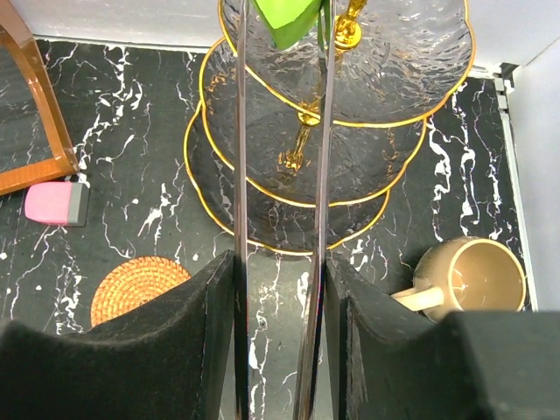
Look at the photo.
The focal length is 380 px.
Prompt: For this image, is point (324,401) less than 8 inches away from the camera?
Response: no

Prompt: what is distance of point (498,284) to the camera
Use inches. Number only.
Response: 15.4

Prompt: How long would a straight line from point (546,60) to point (518,71) be, in inches? Number only.
Response: 1.9

Prompt: Checking: how far is point (40,304) from point (408,366), in inches? Number only.
Response: 16.9

Prompt: What's the spatial distance between point (324,401) and point (381,304), in inches? Number only.
Response: 14.6

